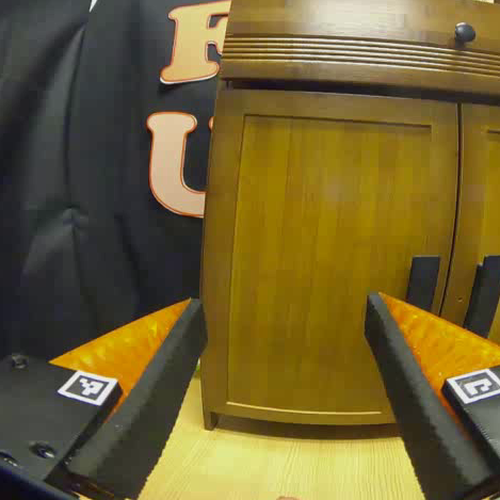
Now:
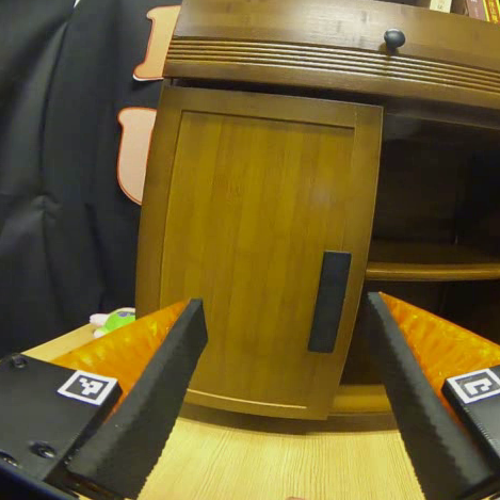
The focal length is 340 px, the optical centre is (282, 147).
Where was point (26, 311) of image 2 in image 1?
[60, 331]
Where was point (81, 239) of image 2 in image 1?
[114, 250]
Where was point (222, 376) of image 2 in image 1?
[295, 389]
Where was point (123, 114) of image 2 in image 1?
[152, 120]
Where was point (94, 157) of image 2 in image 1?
[122, 165]
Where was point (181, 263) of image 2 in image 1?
[253, 279]
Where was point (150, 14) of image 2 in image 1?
[173, 14]
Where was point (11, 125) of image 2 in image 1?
[33, 136]
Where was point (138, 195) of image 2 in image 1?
[184, 205]
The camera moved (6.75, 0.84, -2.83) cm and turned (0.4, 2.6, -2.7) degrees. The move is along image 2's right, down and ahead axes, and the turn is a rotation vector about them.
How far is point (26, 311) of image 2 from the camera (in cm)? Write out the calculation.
Same point in image 1: (60, 331)
Lens distortion: too large to triangulate
Estimated depth ≈ 70.2 cm
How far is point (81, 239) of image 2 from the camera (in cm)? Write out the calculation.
Same point in image 1: (114, 250)
Lens distortion: too large to triangulate
Estimated depth ≈ 94.0 cm
